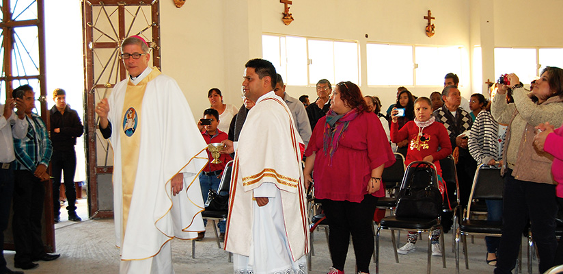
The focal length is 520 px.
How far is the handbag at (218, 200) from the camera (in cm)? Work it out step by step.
Edge pixels: (205, 202), (228, 202)
Real size ≈ 22.8 cm
Apparent size = 228 − 205 = 23 px
Distance from the camera = focal length × real size / apparent size = 520 × 22.8 / 23 = 515.5 cm
